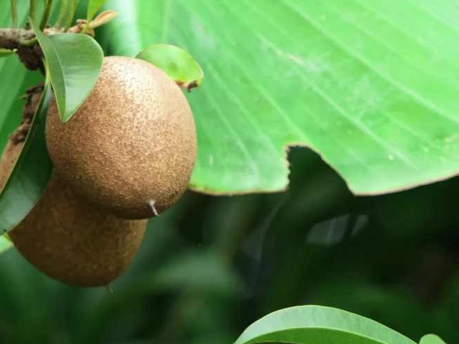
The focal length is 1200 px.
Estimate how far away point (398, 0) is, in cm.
64.0
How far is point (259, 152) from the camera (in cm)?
59.8
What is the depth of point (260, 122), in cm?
60.5
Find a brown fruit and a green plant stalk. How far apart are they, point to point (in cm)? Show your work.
Brown fruit: pixel (127, 141), depth ≈ 47.9 cm
Green plant stalk: pixel (12, 2), depth ≈ 49.1 cm
Offset in the image plane ≈ 7.5 cm
Depth offset = 49.1 - 47.9 = 1.2 cm
Straight-line distance = √(offset in the image plane² + depth offset²) = √(7.5² + 1.2²) = 7.6 cm
